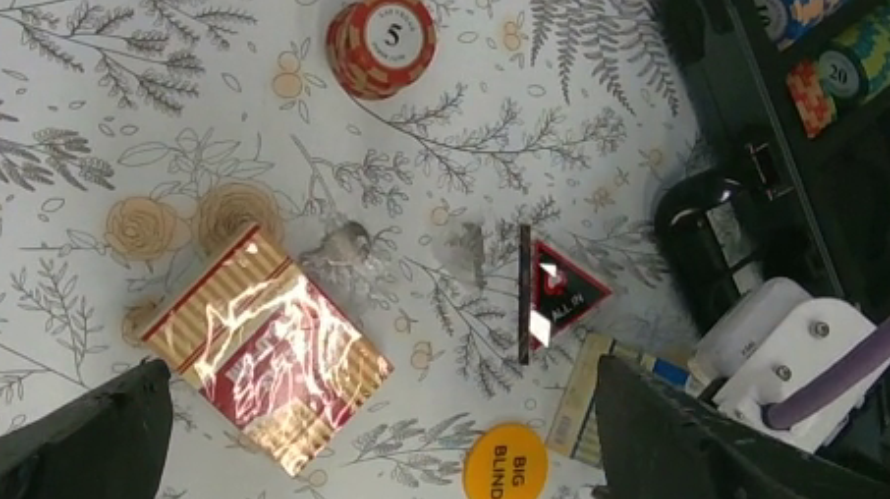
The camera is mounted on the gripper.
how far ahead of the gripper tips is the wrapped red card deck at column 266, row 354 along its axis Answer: 10 cm
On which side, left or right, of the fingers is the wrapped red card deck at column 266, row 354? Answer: left
